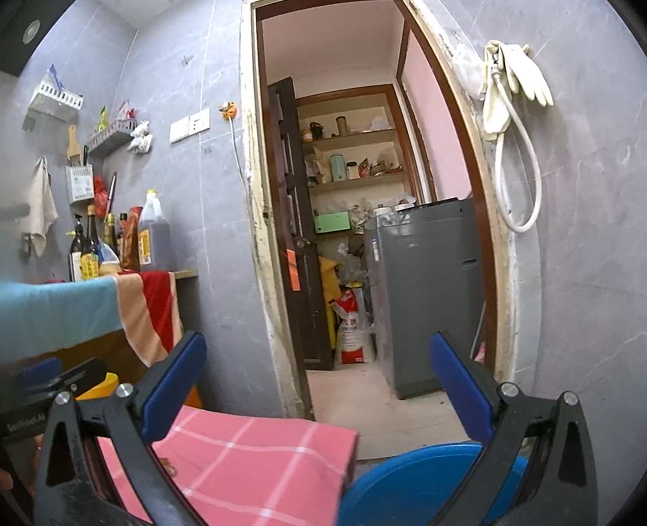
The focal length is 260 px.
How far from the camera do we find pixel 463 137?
2.331 ft

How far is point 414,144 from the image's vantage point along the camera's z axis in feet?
5.712

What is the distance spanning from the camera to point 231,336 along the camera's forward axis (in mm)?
734

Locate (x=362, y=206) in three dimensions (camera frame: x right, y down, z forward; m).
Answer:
(0.300, -0.434, 1.963)

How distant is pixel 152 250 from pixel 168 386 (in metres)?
0.641

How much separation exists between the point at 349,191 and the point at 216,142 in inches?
54.98

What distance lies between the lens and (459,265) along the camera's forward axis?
3.288 feet

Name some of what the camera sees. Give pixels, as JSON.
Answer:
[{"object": "blue trash bucket", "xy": [408, 486]}, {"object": "grey wall", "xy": [593, 288]}]

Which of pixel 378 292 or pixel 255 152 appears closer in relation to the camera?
pixel 255 152

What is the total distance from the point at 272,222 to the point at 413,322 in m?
0.702

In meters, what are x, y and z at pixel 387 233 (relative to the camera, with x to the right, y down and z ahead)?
(0.259, -0.117, 1.017)

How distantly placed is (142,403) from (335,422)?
1.138 m

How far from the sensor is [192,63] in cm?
71.7

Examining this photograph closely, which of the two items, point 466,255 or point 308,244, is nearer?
point 466,255

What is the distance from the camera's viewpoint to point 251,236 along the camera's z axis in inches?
28.18

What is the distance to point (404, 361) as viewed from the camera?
3.404ft

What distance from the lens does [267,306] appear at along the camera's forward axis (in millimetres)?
724

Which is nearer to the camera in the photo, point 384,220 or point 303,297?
point 384,220
